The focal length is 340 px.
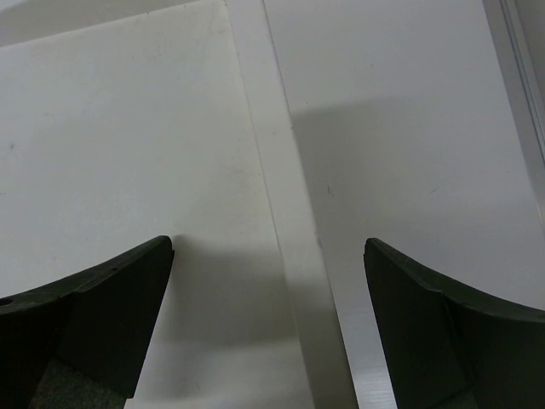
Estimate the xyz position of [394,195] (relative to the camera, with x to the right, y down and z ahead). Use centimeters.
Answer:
(13.5, -0.8, 39.5)

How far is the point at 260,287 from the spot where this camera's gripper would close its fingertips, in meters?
0.02

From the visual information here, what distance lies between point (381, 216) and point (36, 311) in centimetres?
36.5

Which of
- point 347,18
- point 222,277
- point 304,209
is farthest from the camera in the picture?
point 347,18

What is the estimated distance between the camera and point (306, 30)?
0.43m

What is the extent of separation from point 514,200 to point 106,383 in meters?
0.44

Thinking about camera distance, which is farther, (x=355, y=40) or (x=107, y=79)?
(x=355, y=40)

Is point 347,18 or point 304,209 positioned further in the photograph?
point 347,18

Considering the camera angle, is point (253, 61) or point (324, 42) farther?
point (324, 42)

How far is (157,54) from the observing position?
171 mm

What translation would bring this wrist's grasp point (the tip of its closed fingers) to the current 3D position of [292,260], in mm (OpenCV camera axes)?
(10, 1, -32)

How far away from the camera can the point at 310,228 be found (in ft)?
0.38

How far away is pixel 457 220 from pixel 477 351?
36.9 cm

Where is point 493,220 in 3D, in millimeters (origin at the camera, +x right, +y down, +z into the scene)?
(249, 21, 386)

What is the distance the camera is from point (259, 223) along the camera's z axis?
154mm

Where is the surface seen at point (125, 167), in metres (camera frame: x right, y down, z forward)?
(-0.075, -0.017, 0.162)

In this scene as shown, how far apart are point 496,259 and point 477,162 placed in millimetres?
115

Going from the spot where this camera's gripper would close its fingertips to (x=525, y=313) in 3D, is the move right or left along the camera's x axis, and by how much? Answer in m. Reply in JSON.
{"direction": "right", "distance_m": 0.054}

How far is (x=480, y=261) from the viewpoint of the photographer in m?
0.38

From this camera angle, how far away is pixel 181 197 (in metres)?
0.16

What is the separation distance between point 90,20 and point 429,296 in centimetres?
20.2

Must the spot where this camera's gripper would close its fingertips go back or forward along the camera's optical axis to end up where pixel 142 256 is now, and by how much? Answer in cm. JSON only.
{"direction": "back", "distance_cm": 2.8}

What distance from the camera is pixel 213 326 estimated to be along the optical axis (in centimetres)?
14.9

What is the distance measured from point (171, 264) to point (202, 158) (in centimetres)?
5.2

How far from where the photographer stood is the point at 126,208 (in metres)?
0.16

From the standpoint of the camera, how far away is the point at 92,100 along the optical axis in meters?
0.17

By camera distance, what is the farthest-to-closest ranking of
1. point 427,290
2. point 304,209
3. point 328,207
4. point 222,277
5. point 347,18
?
point 347,18 > point 328,207 > point 222,277 > point 304,209 > point 427,290
